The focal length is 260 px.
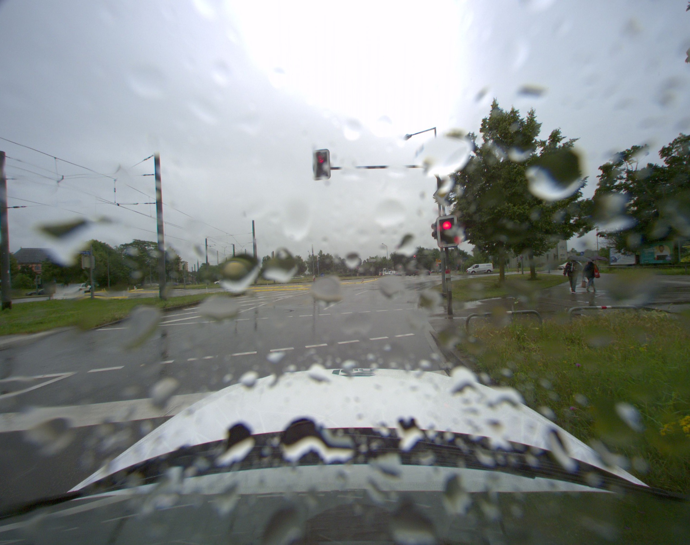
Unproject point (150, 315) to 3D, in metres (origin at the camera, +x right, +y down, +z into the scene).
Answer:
(-7.47, 1.65, 9.65)

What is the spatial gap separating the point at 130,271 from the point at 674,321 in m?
85.3

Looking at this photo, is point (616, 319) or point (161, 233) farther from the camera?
point (161, 233)

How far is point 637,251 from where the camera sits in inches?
1371

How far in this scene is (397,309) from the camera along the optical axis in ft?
33.3

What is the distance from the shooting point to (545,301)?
9601 millimetres

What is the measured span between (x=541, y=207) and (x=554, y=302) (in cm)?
1008

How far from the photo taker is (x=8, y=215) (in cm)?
1438

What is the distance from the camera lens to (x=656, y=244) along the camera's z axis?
32.5m

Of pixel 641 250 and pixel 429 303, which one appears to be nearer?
pixel 429 303

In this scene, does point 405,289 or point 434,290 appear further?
point 405,289

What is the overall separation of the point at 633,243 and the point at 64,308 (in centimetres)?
5781

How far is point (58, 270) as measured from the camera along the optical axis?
51.7 m

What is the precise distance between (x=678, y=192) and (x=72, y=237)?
10036cm

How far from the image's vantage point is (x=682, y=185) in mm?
33119

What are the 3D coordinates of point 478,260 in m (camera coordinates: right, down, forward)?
(32.86, -2.75, 65.83)

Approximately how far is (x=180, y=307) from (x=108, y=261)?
78924mm

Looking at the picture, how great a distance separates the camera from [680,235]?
29665 millimetres

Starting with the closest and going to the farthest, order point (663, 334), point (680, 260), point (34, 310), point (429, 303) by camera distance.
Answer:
1. point (663, 334)
2. point (429, 303)
3. point (34, 310)
4. point (680, 260)

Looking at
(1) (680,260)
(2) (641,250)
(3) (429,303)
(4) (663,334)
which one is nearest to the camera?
(4) (663,334)

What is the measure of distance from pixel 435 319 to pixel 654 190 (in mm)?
46681

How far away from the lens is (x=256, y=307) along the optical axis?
11568mm

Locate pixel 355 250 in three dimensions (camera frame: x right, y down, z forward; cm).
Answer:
(95, -355, 4591)
